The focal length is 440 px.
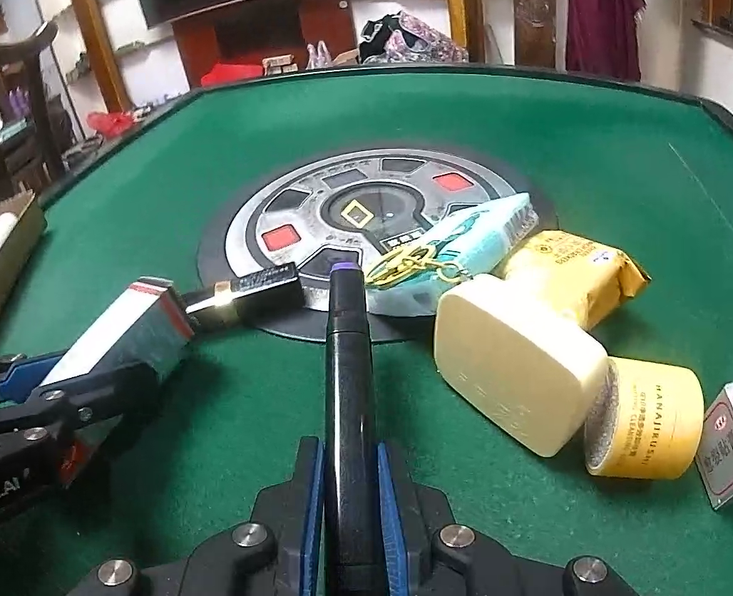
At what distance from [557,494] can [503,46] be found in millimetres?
2236

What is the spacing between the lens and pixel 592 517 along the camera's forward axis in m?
0.122

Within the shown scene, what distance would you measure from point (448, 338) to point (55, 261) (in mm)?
333

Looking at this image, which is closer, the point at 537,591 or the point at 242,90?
the point at 537,591

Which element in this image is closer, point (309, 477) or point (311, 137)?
point (309, 477)

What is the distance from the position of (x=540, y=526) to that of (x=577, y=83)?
0.581 m

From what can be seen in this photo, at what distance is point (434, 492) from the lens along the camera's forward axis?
0.092 meters

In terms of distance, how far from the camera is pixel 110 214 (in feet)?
1.145

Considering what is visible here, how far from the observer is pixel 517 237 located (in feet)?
0.597

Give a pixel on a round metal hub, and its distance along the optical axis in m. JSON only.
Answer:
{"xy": [351, 209], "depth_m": 0.283}

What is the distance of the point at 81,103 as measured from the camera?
2.393 m

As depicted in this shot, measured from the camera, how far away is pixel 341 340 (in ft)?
0.469

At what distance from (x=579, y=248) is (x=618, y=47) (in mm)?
1088

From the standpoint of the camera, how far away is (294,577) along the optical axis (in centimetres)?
6.6

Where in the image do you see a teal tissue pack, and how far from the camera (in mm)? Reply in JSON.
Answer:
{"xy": [465, 244], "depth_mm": 171}

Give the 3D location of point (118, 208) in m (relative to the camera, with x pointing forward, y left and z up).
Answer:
(0.357, 0.229, 0.088)

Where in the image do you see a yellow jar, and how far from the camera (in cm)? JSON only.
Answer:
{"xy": [647, 423], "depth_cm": 10.8}

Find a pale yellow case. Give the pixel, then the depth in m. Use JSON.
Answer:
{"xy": [515, 373], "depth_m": 0.135}

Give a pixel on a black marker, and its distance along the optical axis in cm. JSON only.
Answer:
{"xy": [346, 451], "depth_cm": 11.3}

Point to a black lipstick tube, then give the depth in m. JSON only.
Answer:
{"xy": [252, 291], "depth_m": 0.207}

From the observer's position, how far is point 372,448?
11.6 cm

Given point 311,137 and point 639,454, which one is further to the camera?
point 311,137

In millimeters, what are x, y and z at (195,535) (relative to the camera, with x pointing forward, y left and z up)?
(132, 61, -85)
